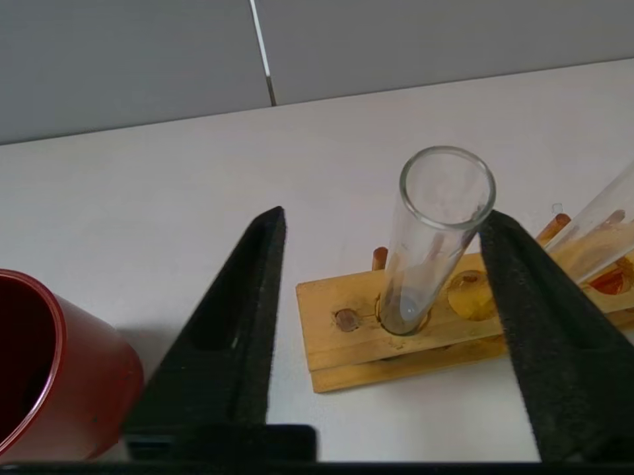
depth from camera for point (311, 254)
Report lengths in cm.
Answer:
Around 28.5 cm.
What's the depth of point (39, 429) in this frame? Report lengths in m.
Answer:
0.166 m from the camera.
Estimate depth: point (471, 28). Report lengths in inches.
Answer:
The depth is 12.0 in.
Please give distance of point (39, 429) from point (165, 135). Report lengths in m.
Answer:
My estimate is 0.232 m.
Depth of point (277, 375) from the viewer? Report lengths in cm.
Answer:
Roughly 25.2 cm.
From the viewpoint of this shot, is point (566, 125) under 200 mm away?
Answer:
no
